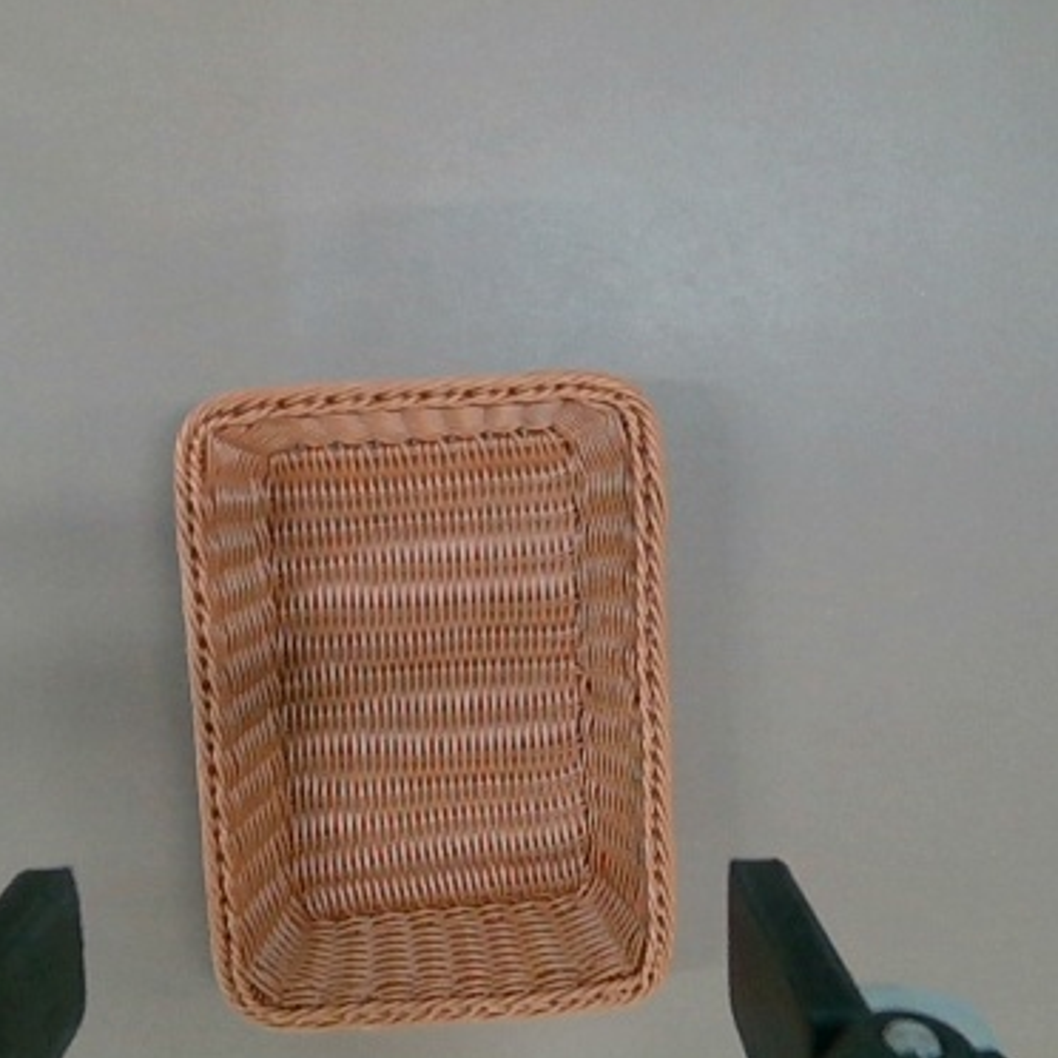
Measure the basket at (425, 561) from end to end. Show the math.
Real size ≈ 33.7 cm
Opposite edges: (413, 383), (452, 1019)
Size in pixels = √((452 − 413)² + (1019 − 383)²) = 637 px
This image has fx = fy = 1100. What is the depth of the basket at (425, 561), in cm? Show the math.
Depth = focal length × real size / size in pixels = 1100 × 33.7 / 637 = 58.2 cm
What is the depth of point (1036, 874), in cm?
64.5
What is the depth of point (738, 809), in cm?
63.8
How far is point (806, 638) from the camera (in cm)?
62.8
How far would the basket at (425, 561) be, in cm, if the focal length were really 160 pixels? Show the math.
Depth = focal length × real size / size in pixels = 160 × 33.7 / 637 = 8.5 cm
